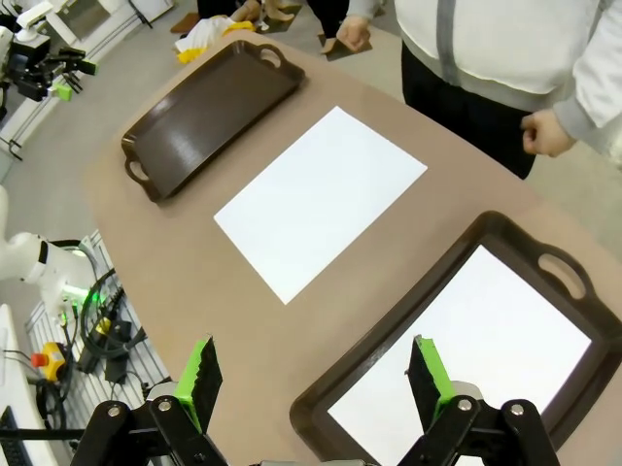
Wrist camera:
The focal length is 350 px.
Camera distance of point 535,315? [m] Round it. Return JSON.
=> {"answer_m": 0.38}
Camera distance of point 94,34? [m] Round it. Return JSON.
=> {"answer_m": 2.80}
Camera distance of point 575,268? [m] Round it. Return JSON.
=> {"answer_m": 0.36}
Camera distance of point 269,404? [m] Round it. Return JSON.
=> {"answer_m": 0.44}
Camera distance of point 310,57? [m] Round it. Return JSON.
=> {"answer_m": 0.68}
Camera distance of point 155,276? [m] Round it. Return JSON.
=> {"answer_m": 0.58}
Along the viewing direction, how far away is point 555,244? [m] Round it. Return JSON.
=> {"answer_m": 0.41}
